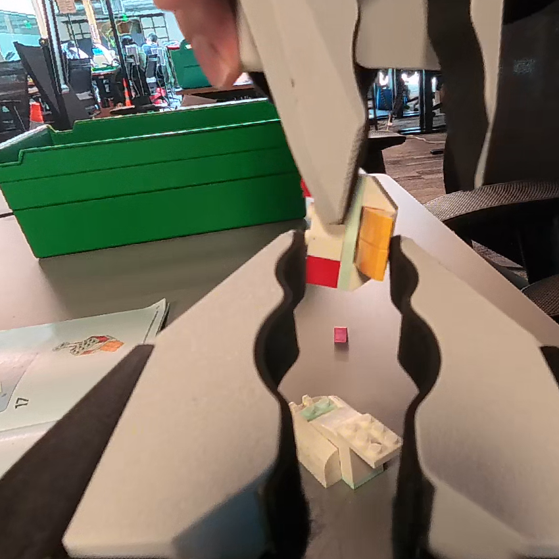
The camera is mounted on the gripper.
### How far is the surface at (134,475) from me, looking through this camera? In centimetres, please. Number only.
7.4

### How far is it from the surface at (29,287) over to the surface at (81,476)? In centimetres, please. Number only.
44.1

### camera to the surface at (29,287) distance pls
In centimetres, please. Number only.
47.7

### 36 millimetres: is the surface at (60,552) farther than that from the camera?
yes

